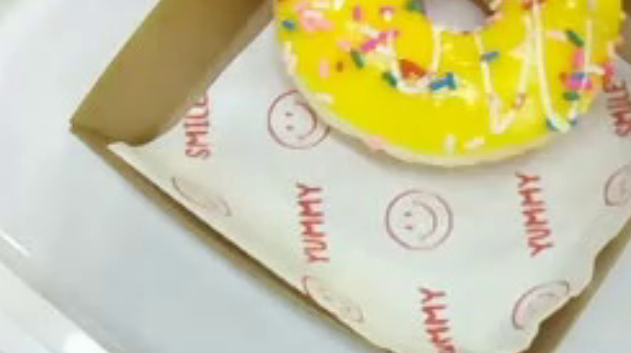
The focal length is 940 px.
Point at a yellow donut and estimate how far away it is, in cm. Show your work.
Pixel: (436, 94)
Opposite edges: (276, 7), (619, 7)
Size in pixels = 619 - 276 = 343 px
Physical size: about 9.0 cm
Depth = focal length * physical size / size in pixels = 940 * 9.0 / 343 = 24.7 cm
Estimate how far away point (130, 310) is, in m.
0.24
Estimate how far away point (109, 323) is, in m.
0.24
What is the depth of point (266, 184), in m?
0.25
